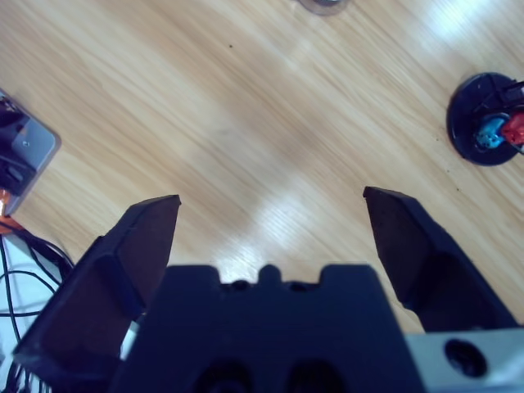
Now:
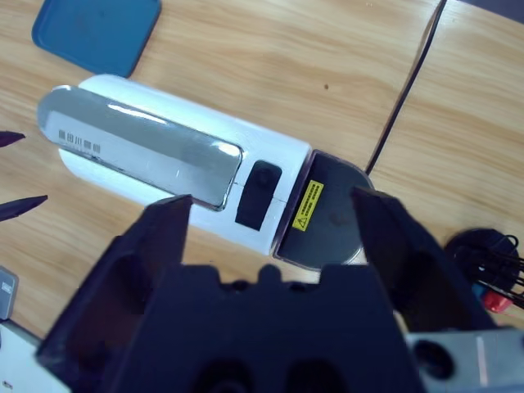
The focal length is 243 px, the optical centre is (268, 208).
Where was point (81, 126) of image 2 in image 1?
out of view
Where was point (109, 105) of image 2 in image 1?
out of view
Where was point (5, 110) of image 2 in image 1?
out of view
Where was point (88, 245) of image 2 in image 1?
out of view
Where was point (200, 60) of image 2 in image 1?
out of view
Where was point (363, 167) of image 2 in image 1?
out of view
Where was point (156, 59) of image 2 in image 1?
out of view
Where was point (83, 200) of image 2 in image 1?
out of view
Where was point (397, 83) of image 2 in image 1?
out of view
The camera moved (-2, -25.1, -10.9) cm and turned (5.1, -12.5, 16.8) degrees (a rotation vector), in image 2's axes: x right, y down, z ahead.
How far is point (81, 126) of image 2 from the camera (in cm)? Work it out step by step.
Match in image 1: out of view, so can't triangulate
Depth by eye: about 18.3 cm
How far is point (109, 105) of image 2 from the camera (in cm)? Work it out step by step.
Match in image 1: out of view, so can't triangulate
Depth by eye: about 18.5 cm
